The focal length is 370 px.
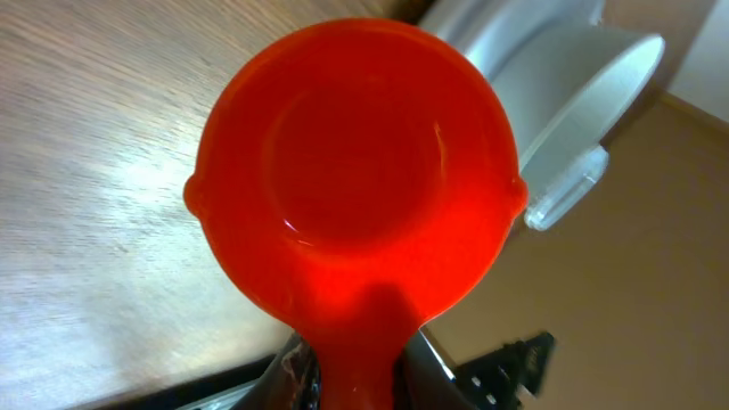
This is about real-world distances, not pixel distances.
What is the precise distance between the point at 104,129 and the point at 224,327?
213 mm

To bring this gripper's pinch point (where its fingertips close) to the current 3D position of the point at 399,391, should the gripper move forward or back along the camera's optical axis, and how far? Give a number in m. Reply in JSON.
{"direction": "back", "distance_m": 0.023}

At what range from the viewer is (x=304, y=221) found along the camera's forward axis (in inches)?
3.84

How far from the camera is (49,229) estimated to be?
148mm

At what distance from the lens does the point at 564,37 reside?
0.619 feet

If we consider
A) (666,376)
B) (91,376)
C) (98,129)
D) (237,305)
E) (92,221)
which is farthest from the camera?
(666,376)

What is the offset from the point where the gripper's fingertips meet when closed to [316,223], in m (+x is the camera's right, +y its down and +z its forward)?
(-0.012, -0.029, 0.003)

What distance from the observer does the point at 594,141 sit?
259mm

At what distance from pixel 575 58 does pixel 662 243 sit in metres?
0.784

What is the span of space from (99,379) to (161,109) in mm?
209

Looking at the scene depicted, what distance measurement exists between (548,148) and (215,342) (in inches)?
12.13

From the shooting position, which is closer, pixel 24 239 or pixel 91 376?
pixel 24 239

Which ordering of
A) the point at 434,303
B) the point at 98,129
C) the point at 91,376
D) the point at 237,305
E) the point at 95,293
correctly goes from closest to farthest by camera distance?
the point at 434,303 → the point at 98,129 → the point at 95,293 → the point at 91,376 → the point at 237,305

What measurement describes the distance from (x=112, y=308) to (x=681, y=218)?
96.1 cm

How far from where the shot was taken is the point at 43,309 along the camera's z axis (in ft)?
0.572

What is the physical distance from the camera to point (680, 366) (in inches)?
27.45

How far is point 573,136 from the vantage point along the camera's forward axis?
262 millimetres

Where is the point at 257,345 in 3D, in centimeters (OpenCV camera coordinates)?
(-10.9, 14.3, 37.6)

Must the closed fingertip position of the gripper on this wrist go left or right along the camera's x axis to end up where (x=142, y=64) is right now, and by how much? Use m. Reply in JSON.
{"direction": "left", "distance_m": 0.076}

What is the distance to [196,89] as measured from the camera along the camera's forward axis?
14.5cm

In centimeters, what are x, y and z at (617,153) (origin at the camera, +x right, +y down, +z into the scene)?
(57.1, -11.8, 82.9)

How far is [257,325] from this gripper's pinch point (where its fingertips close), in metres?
0.274

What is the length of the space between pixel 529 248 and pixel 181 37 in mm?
874

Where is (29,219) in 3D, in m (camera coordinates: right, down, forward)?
(-0.129, 0.005, 0.140)

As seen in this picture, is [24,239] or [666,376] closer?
[24,239]

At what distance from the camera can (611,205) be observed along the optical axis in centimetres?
80.8
